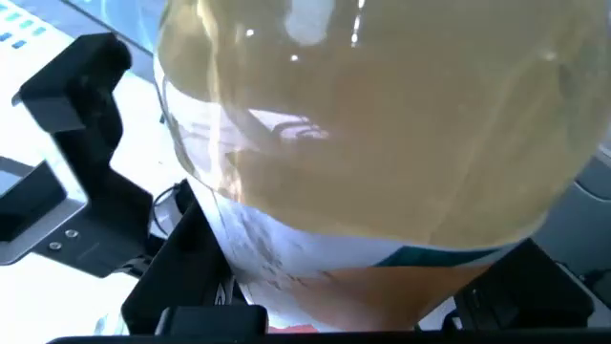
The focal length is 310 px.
Q: Give me the range from the camera to the surface at (57, 231). Measure in millimeters. Digits only.
A: 227
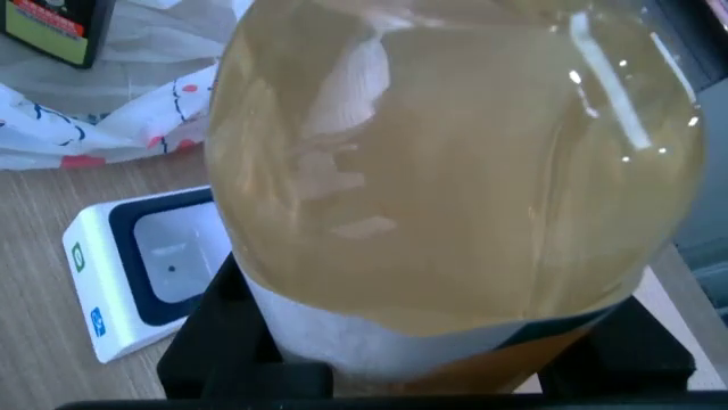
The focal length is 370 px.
Q: Give me the range from the camera to the surface at (160, 199). Measure in millimeters. Digits only.
A: 228
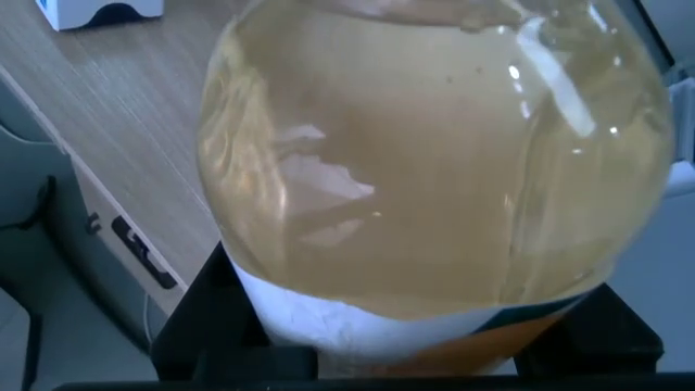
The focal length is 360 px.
Q: Give me the range from the camera to the surface at (19, 307). Measure in millimeters. Digits only.
A: 807
